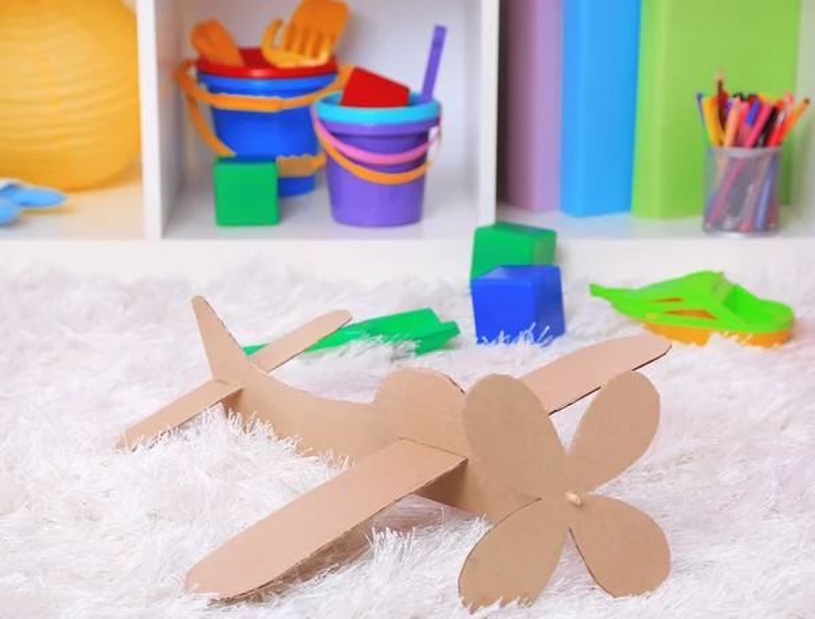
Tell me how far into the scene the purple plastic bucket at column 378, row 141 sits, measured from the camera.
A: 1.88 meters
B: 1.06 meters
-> A
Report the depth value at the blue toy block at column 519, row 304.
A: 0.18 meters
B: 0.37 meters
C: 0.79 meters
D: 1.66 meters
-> D
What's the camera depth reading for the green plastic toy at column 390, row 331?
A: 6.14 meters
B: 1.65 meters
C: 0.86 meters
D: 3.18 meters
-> B
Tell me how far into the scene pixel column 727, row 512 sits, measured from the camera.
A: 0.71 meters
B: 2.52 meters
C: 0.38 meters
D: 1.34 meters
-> D
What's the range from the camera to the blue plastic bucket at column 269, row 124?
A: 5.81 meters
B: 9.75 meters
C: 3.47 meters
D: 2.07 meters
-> D
